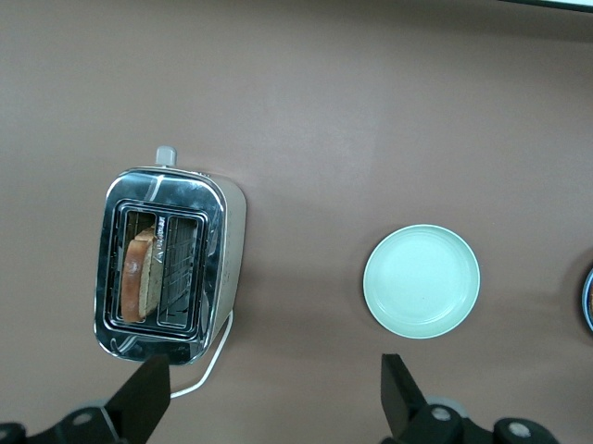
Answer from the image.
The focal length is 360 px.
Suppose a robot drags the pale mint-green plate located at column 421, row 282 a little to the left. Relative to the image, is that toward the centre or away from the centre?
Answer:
toward the centre
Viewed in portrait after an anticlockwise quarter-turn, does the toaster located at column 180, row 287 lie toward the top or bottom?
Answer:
bottom
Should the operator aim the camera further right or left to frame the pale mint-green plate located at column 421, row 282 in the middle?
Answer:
right
